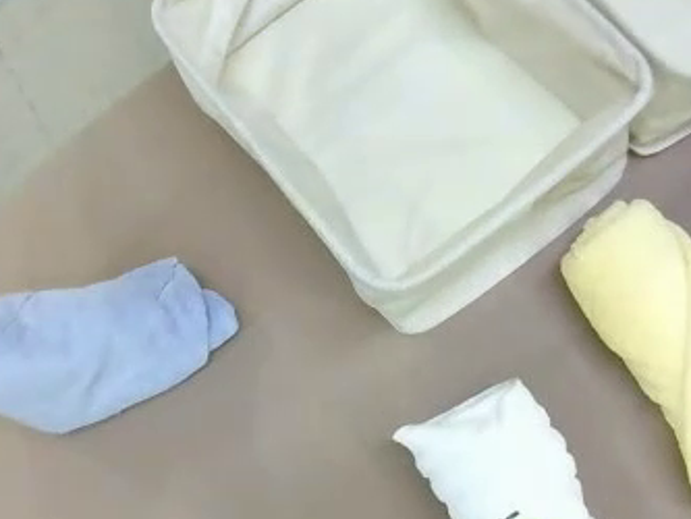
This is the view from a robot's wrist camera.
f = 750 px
what is distance of the spot at pixel (395,324) to the camera
Round it. Say it as you would aloud.
Answer:
fifty-four centimetres
Is the camera more than 30 centimetres away from the spot at pixel (289,362)? Write 1 for yes and 0 for no.
Answer:
1
How far back from the lens is the periwinkle-blue triangle at (48,347)? Round it. Say it as you would aloud.
Answer:
forty-seven centimetres
Between the white roll at (515,480) and the spot at pixel (355,71), which is at greater depth?
Answer:
the spot at pixel (355,71)
Tell me which of the spot at pixel (48,513) and the spot at pixel (48,125) sits nearer to the lens.
Answer:
the spot at pixel (48,513)
